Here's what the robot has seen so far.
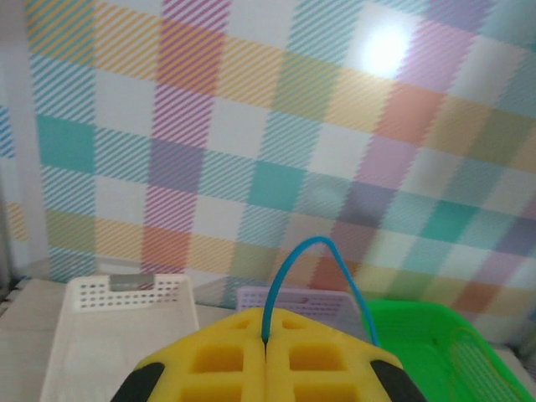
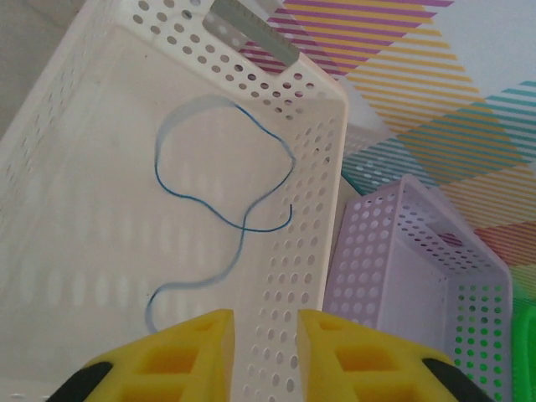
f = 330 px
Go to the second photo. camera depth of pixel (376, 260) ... 0.308 meters
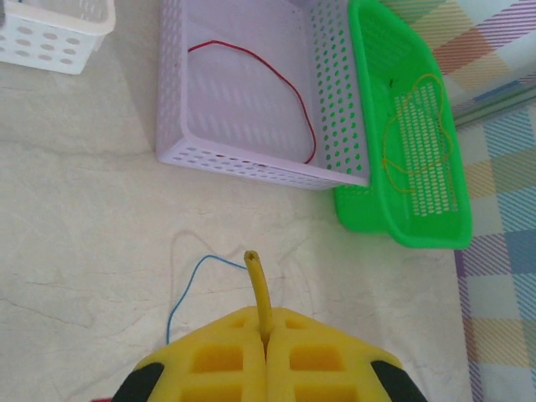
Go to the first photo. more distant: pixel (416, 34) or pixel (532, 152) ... pixel (532, 152)
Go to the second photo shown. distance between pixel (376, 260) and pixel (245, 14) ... 0.240 meters
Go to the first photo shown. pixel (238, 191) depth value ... 0.584 meters
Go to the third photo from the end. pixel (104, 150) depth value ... 0.535 meters
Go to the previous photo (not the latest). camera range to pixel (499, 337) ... 0.406 meters
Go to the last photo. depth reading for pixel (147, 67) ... 0.339 meters
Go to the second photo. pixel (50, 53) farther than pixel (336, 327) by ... 0.166 meters
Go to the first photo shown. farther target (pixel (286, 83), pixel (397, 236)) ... pixel (397, 236)
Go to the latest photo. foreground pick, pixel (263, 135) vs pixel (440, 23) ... pixel (263, 135)
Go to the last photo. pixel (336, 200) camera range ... 0.468 meters
